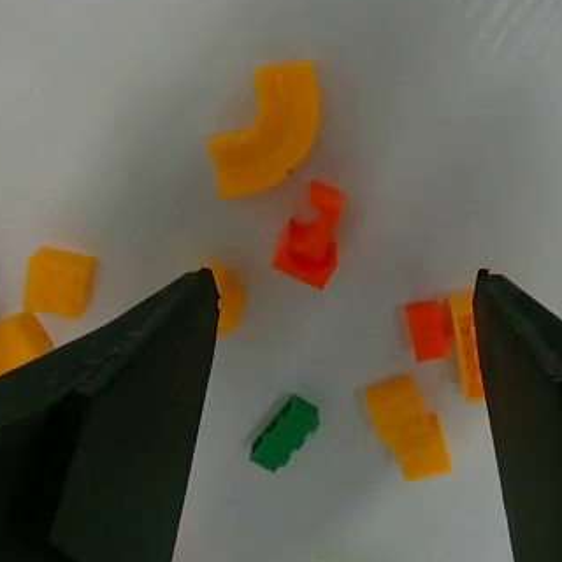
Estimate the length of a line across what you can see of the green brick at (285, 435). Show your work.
True span ≈ 2.5 cm
Edge pixels: (261, 465), (310, 405)
Span in the image = √((310 − 261)² + (465 − 405)²) = 77 px
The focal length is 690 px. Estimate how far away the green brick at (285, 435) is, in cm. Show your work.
Depth = focal length × true span / span in the image = 690 × 2.5 / 77 = 22.4 cm
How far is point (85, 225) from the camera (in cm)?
19.4
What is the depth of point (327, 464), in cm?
22.6
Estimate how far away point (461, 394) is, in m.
0.220
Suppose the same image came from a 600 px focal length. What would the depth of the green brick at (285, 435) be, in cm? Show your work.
Depth = focal length × true span / span in the image = 600 × 2.5 / 77 = 19.5 cm
